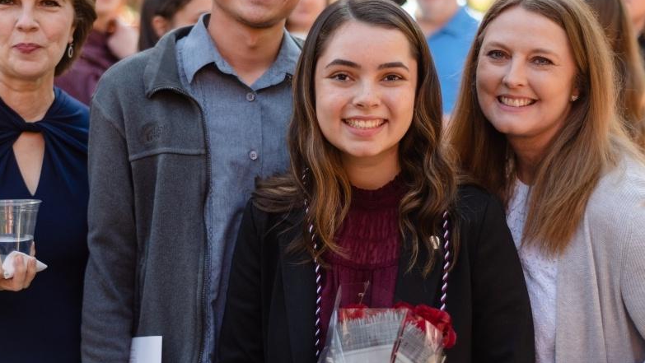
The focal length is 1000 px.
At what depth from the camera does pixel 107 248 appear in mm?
2703

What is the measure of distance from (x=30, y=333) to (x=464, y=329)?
1.28 meters

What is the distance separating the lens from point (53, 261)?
292 cm

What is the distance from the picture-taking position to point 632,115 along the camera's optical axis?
4.40 metres

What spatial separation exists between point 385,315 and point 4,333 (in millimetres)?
1249

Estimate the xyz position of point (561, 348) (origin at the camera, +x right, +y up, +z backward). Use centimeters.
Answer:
(62, -44, -263)

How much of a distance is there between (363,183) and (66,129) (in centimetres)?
104

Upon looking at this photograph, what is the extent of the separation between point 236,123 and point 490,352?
93 centimetres

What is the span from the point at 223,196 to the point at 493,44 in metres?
0.87

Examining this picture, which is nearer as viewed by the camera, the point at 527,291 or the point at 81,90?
the point at 527,291

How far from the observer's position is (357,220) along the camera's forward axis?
103 inches

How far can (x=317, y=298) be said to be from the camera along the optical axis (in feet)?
8.30

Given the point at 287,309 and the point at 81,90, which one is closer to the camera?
the point at 287,309

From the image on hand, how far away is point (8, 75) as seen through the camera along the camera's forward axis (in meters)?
3.04

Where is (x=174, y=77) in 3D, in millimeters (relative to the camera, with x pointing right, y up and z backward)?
(-413, 289, -2758)

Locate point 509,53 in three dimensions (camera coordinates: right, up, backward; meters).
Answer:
(0.52, 0.36, -2.79)

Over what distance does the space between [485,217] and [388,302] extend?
335 millimetres

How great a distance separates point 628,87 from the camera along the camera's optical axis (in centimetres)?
440

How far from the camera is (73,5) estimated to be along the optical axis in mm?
3135

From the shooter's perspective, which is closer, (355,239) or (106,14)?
(355,239)

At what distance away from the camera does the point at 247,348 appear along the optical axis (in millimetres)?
2621
